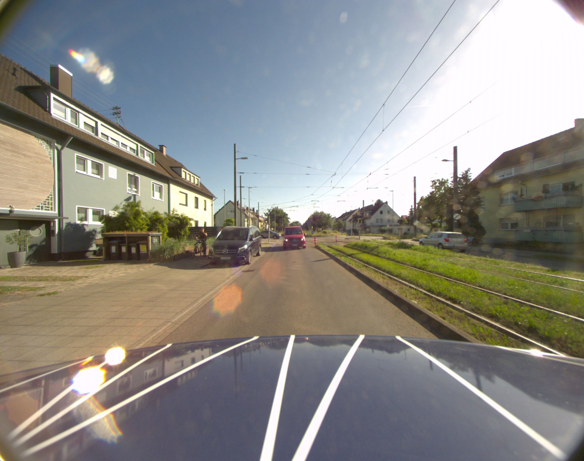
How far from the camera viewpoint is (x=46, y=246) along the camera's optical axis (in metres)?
10.2

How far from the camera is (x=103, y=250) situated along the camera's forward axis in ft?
34.5

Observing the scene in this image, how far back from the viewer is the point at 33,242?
31.7ft

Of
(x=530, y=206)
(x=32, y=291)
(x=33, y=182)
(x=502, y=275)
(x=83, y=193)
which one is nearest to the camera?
(x=32, y=291)

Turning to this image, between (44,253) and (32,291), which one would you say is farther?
(44,253)

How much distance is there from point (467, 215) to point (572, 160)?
26.1 feet

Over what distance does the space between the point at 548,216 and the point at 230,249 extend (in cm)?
2741

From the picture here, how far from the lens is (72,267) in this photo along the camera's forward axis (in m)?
9.40

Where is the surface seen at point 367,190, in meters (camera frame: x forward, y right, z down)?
(20.35, 7.38, -4.22)

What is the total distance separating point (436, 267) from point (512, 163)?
27.8m

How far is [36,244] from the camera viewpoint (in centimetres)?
982

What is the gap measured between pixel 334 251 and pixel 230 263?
24.6 feet

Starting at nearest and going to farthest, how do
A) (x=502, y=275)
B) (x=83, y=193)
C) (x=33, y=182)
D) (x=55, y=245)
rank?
(x=502, y=275), (x=33, y=182), (x=55, y=245), (x=83, y=193)

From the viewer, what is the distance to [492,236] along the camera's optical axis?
23588mm

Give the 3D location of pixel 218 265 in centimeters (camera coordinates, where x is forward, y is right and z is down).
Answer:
(910, -330, 144)

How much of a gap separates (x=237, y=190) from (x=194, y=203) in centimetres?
792

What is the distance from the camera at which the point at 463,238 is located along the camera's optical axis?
1361 centimetres

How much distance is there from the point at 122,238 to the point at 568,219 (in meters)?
32.3

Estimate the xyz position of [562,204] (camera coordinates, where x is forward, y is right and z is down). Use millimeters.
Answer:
(16397, 21513, -2272)

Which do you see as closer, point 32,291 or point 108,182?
point 32,291

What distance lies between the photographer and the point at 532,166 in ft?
65.1

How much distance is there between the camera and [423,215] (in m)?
56.9

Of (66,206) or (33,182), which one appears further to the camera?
(66,206)
